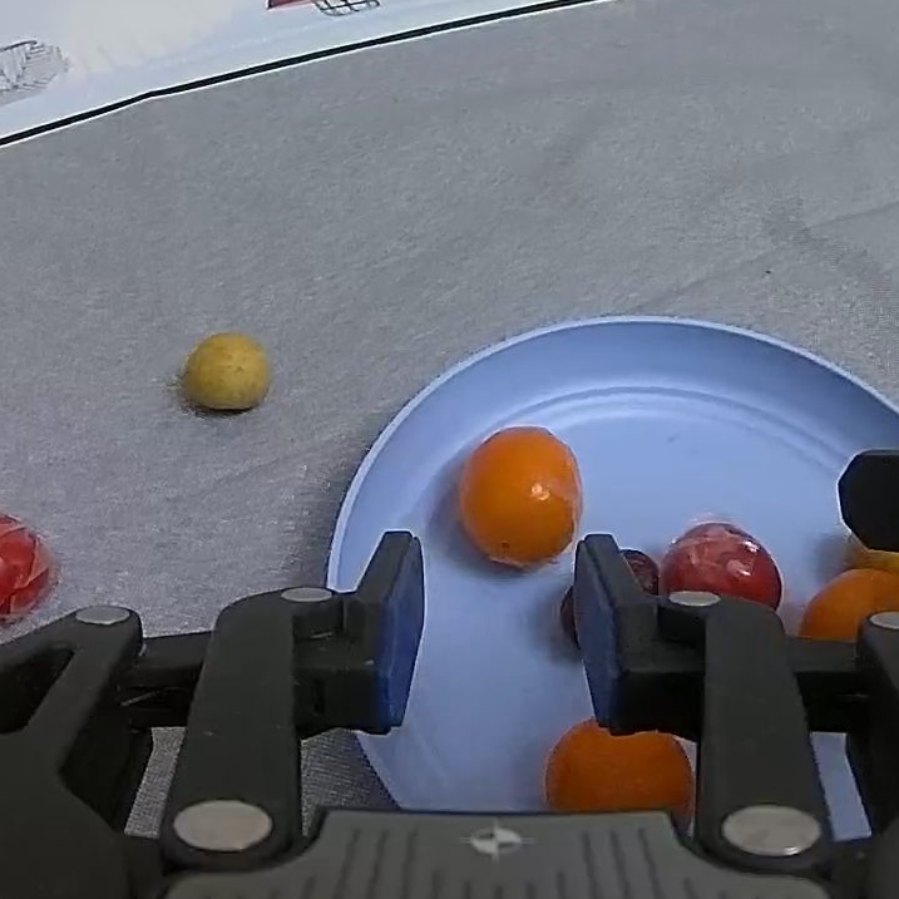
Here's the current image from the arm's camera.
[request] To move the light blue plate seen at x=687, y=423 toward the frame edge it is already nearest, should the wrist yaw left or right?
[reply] left
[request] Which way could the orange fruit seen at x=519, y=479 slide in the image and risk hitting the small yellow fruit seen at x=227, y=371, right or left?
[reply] left
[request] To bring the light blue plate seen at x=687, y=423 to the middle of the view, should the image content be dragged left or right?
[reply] left
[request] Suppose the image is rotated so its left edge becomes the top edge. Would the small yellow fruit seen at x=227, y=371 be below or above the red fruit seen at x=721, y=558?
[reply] above
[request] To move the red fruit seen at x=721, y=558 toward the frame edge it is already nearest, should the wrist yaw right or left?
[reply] left
